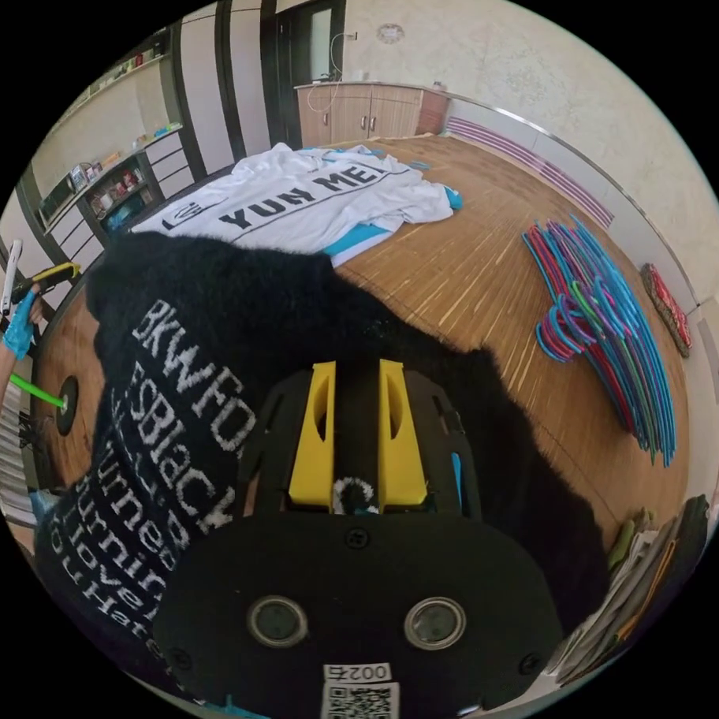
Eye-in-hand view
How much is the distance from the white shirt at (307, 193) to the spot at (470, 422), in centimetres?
55.9
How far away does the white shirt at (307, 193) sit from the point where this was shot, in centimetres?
42.8
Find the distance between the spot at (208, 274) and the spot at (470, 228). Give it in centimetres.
52.1
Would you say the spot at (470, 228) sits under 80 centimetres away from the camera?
Yes
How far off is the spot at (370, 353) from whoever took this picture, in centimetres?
23.3
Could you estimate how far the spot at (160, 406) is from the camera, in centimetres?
17.2
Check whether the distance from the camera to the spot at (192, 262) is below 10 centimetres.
No
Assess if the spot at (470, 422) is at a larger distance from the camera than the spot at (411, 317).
No
